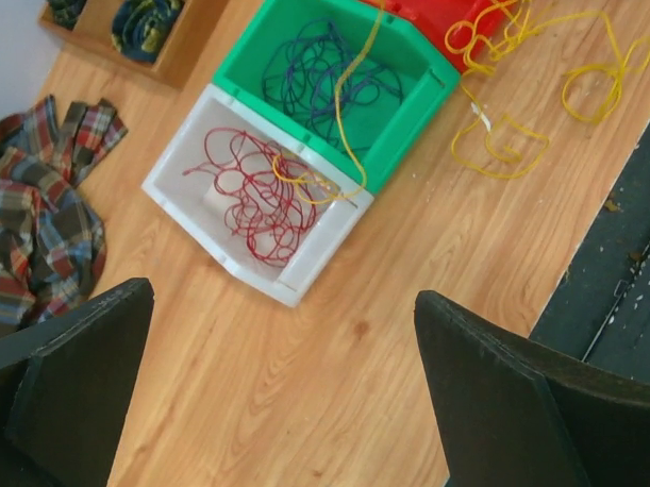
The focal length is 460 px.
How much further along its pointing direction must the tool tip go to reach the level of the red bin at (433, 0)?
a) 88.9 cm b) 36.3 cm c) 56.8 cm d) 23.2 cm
b
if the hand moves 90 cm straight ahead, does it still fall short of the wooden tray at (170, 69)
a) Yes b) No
b
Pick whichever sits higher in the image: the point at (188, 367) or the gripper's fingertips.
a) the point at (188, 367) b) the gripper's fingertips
b
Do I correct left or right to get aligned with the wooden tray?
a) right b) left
b
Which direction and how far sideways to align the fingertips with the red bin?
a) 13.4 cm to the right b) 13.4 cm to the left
a
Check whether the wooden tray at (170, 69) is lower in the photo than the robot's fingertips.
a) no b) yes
a
